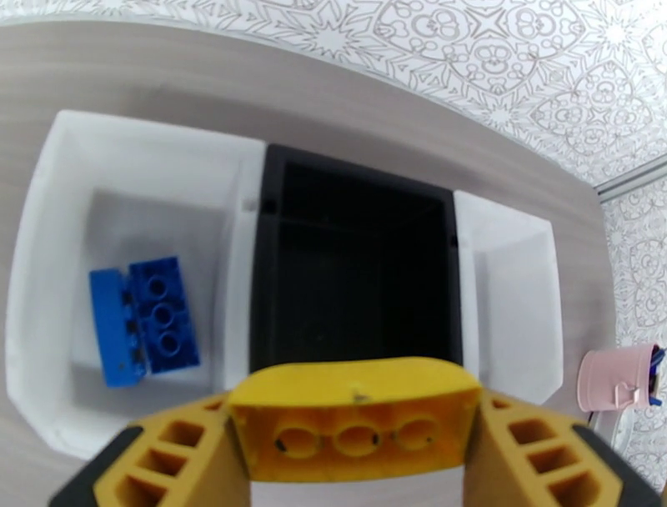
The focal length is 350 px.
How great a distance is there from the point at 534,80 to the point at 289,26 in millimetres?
285

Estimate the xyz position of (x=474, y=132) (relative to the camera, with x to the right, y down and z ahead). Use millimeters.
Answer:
(148, -130, 376)

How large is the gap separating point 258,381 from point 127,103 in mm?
241

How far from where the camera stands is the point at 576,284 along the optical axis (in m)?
0.41

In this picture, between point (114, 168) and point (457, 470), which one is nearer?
point (114, 168)

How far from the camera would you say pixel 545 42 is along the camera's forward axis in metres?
0.28

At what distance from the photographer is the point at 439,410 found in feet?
0.25

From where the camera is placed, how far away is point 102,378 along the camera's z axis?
0.521 feet

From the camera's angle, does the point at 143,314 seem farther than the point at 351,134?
No

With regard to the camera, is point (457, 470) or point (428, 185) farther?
point (457, 470)

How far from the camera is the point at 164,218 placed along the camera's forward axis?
0.20 meters

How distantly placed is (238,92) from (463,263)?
0.704 ft

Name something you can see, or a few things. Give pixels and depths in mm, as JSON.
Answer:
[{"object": "black bin", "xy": [363, 258], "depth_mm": 261}, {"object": "yellow lego", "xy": [354, 421], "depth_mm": 73}]

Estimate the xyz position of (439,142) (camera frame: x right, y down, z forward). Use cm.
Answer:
(9.3, -10.4, 34.1)

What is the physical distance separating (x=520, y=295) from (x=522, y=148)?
9.54 inches

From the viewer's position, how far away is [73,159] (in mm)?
138

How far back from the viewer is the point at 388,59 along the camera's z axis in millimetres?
335

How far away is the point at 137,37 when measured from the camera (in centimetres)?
22.1
